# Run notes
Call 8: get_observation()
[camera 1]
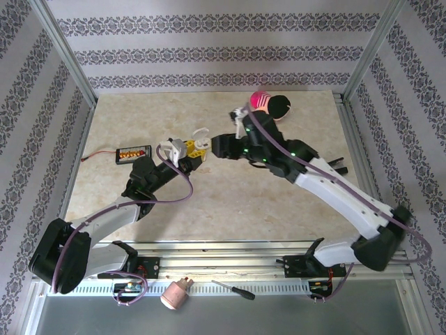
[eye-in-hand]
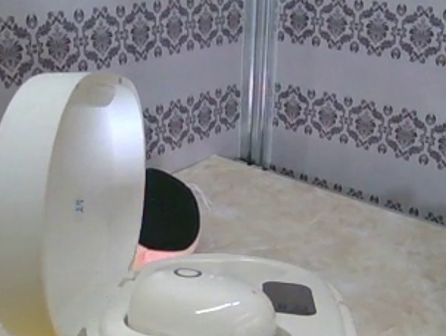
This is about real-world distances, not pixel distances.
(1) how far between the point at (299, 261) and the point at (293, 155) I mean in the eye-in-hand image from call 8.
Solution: 32.3 centimeters.
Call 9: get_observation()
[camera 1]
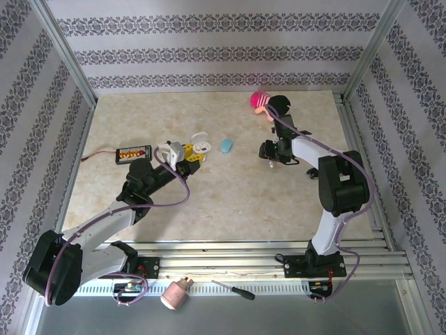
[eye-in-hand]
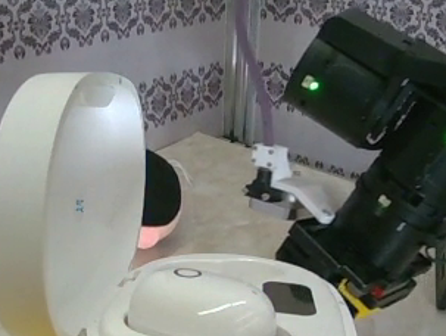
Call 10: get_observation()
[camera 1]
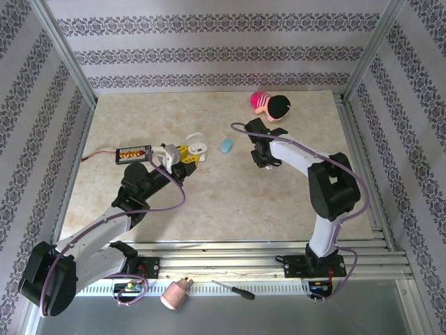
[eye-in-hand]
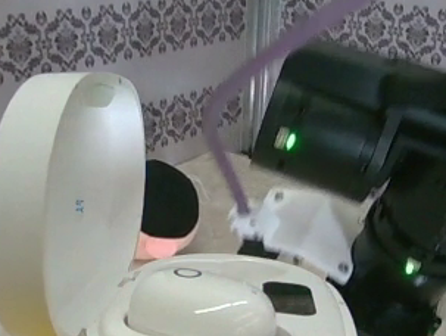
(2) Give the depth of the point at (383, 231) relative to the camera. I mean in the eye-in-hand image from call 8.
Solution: 67.4 centimeters.
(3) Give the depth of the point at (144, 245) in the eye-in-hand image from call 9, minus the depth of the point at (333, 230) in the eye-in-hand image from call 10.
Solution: 20.7 centimeters.
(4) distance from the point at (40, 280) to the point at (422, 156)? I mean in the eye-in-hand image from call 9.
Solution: 30.0 centimeters.
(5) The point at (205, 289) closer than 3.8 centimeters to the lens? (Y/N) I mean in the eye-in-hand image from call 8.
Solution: N.
